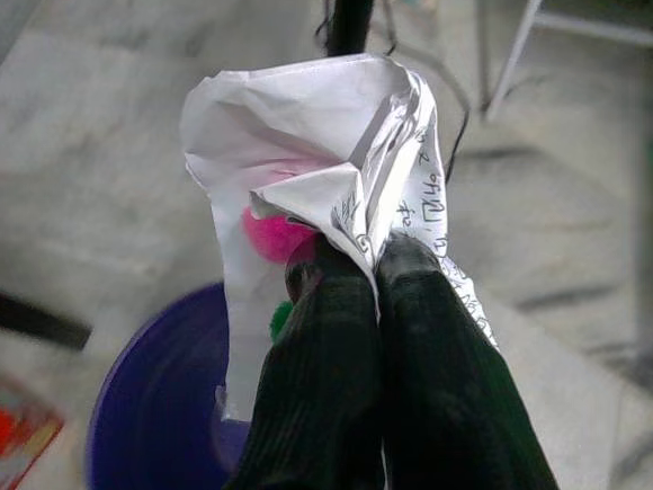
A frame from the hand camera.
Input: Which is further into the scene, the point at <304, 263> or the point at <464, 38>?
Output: The point at <464, 38>
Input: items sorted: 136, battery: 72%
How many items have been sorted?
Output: 136 items
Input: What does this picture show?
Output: Two dark gripper fingers hold a crumpled sheet of white paper with handwriting on it, with a fuzzy pink ball beside them and a round blue-purple container below.
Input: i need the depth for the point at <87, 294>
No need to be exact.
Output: About 68 cm
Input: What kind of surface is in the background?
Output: It is a grey and white floor with a smooth, marbled look.
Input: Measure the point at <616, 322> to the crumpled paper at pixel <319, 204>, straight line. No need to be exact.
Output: About 84 cm
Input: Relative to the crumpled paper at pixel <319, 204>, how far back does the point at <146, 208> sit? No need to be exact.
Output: About 65 cm
